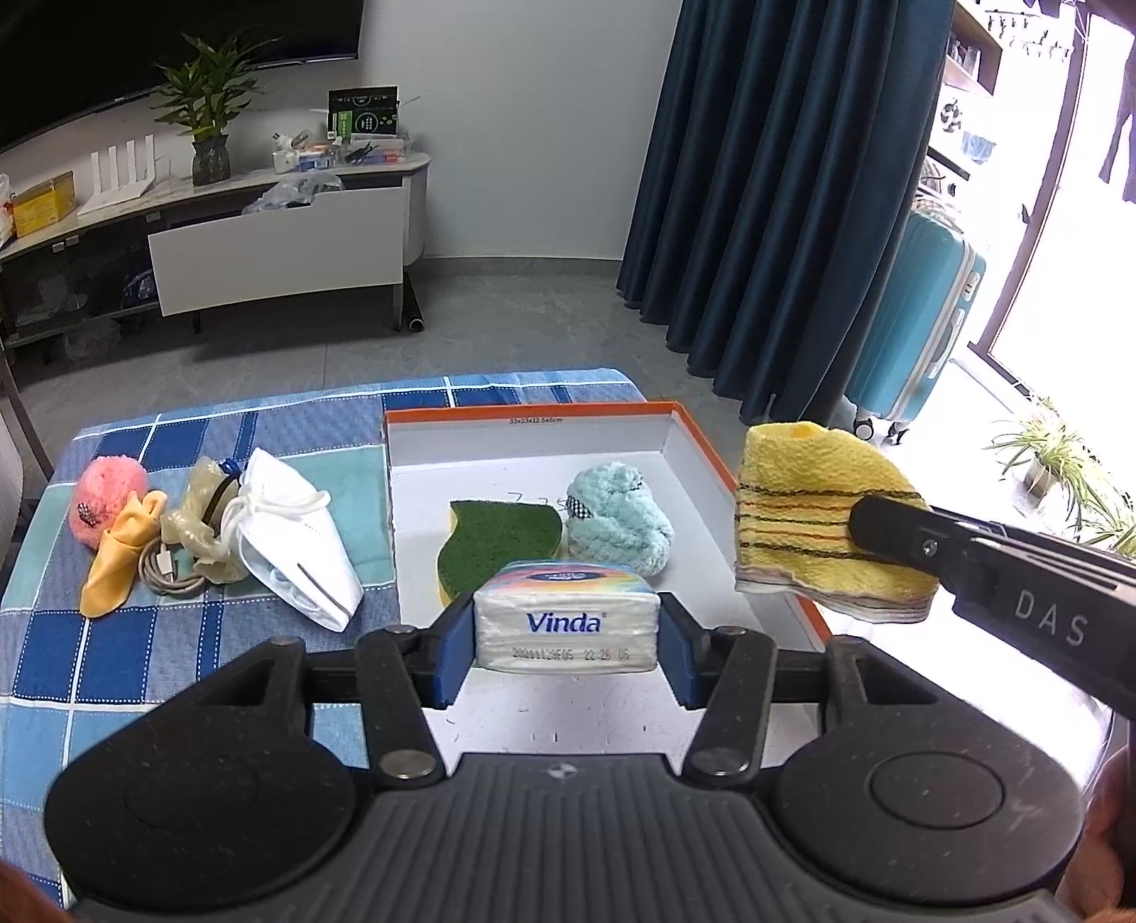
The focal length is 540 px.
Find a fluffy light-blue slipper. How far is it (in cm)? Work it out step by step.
Location: (621, 514)
Edges: (566, 501), (674, 531)
Span in the image = √((674 - 566)² + (531 - 501)²) = 112 px
True span ≈ 5.8 cm
Depth = focal length × true span / span in the image = 540 × 5.8 / 112 = 28.0 cm
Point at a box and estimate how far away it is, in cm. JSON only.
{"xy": [454, 419], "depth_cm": 32.7}
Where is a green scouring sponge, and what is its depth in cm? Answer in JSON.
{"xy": [496, 535], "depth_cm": 27.3}
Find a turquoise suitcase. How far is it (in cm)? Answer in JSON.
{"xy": [916, 319], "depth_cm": 92.2}
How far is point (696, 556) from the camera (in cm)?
32.3
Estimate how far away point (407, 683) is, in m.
0.081
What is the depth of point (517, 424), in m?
0.342
